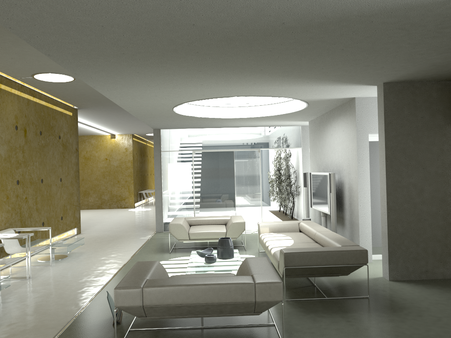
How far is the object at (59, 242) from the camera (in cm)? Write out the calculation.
Edges: (53, 243), (66, 240)
Physical size ~ 24.8 cm
Size in the image = sqrt((66 - 53)**2 + (243 - 240)**2) = 13 px
Focal length ~ 390 px
Distance = focal length * physical size / size in the image = 390 * 24.8 / 13 = 744.0 cm
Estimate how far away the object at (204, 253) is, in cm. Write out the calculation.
Edges: (197, 253), (213, 249)
Physical size ~ 26.3 cm
Size in the image = sqrt((213 - 197)**2 + (253 - 249)**2) = 16 px
Distance = focal length * physical size / size in the image = 390 * 26.3 / 16 = 641.1 cm
